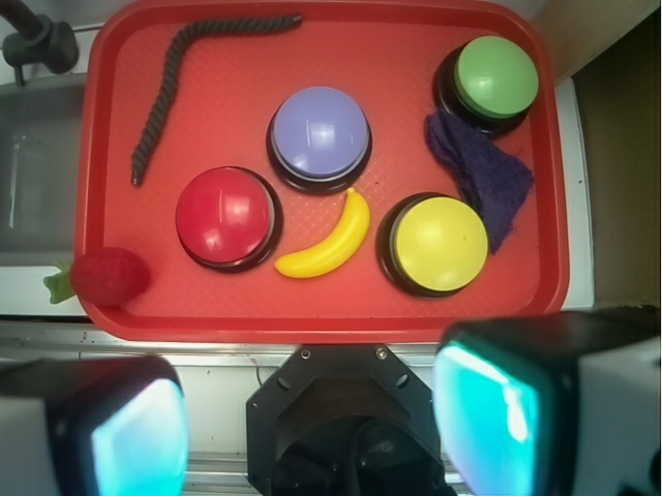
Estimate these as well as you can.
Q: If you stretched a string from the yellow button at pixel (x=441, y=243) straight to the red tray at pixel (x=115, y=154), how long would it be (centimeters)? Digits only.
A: 27.5
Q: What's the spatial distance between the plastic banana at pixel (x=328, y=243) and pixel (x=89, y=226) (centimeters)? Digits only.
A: 19.4
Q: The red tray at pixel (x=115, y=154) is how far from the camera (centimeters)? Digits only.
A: 28.3
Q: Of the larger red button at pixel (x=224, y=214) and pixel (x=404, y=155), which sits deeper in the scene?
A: pixel (x=404, y=155)
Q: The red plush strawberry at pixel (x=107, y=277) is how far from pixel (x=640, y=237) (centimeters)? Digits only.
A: 40.7
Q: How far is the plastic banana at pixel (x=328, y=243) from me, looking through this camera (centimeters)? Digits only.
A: 26.2
